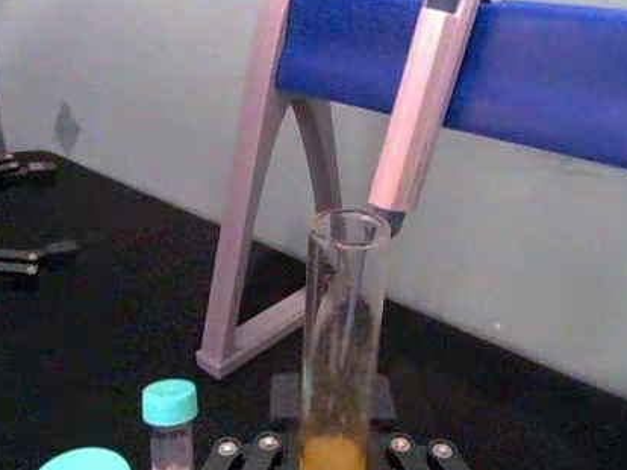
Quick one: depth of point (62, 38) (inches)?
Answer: Around 29.1 inches.
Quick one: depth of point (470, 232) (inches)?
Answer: Around 18.5 inches.
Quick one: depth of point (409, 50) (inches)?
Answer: Around 11.4 inches.
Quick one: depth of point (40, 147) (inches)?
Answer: Around 34.2 inches.
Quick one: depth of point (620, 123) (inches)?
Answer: Around 10.3 inches.
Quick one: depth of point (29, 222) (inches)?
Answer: Around 25.5 inches.
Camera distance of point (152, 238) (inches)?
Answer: Around 24.4 inches.
